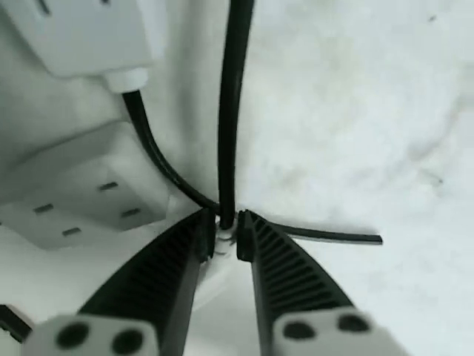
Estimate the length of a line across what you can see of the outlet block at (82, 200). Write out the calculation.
Physical size ≈ 3.3 cm
Opposite edges: (60, 143), (98, 241)
Apparent size = √((98 - 60)² + (241 - 143)²) = 105 px
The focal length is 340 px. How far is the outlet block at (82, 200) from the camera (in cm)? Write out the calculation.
Depth = focal length × physical size / apparent size = 340 × 3.3 / 105 = 10.7 cm
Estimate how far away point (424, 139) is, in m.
0.112
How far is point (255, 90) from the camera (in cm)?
10.0
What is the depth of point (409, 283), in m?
0.169
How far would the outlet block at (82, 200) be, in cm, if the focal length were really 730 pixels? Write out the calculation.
Depth = focal length × physical size / apparent size = 730 × 3.3 / 105 = 22.9 cm
